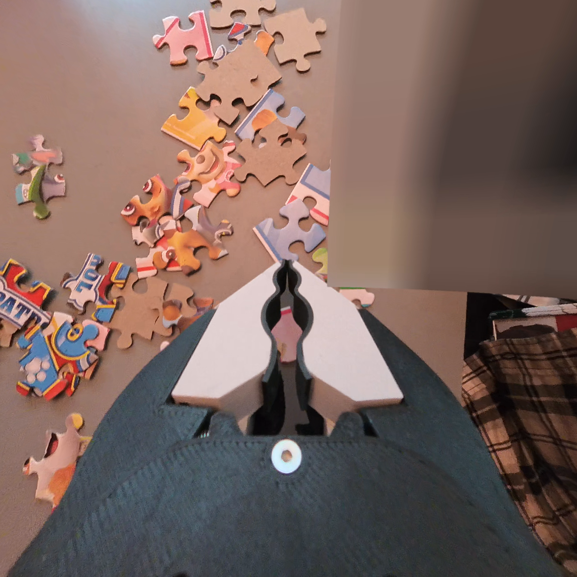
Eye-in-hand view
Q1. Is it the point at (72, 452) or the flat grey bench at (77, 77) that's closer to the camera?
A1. point at (72, 452)

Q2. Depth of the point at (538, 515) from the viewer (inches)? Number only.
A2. 9.4

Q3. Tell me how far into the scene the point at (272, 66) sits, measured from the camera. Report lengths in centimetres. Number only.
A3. 17.9

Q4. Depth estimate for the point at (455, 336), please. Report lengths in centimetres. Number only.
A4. 15.9

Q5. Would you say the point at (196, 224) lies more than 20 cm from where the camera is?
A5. no

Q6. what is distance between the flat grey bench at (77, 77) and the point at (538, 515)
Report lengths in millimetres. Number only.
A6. 559

